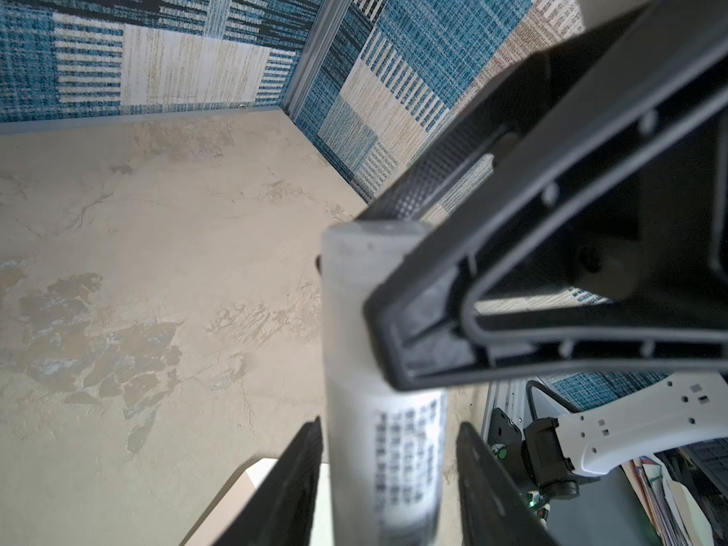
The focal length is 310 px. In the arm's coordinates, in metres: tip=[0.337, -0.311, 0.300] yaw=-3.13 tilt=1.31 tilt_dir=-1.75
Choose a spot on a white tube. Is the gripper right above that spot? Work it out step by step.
White tube: at (385, 457)
Spot straight below the gripper: (385, 440)
Offset right in the picture ≈ -0.014 m
Offset up in the picture ≈ -0.010 m
Picture right, in the arm's axes = (cos(yaw), sin(yaw)) = (cos(-3.13), sin(-3.13)) = (-1.000, -0.012)
Picture up, in the arm's axes = (-sin(yaw), cos(yaw)) = (0.012, -1.000)
Move = offset right · picture right + offset up · picture up = -0.014 · (-1.000, -0.012) + (-0.010) · (0.012, -1.000) = (0.014, 0.010) m
New position = tip + move = (0.337, -0.311) + (0.014, 0.010) = (0.351, -0.301) m
Length of the move = √(0.014² + 0.010²) = 0.017 m
Lined up (within 0.02 m)? 0.017 < 0.02, so yes
